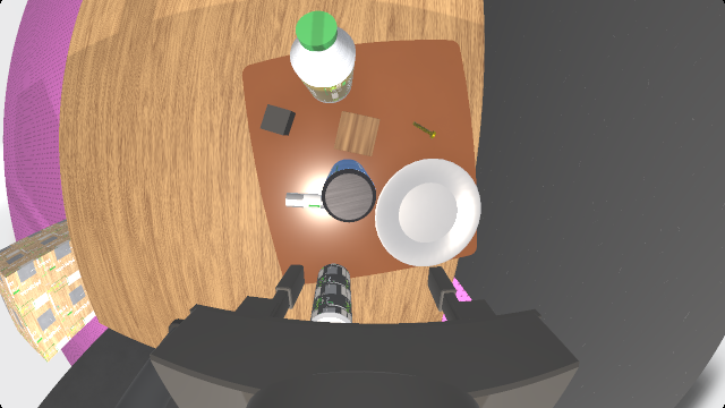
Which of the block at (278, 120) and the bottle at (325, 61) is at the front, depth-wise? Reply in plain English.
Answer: That's the bottle.
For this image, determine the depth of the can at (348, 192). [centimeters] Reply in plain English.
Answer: The camera is 24.2 cm from the can at (348, 192).
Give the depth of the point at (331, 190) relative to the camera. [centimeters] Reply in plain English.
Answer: About 24.1 cm from the camera.
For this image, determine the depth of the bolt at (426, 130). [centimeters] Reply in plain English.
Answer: It's 35.5 cm away.
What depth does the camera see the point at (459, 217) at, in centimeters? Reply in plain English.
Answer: Looks like 39.4 cm.
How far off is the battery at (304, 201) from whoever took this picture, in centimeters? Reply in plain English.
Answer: Roughly 35.6 cm.
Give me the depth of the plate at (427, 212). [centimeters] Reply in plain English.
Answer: Around 39.1 cm.
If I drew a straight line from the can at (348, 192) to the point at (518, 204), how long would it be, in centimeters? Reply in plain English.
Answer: Estimated: 64.1 cm.
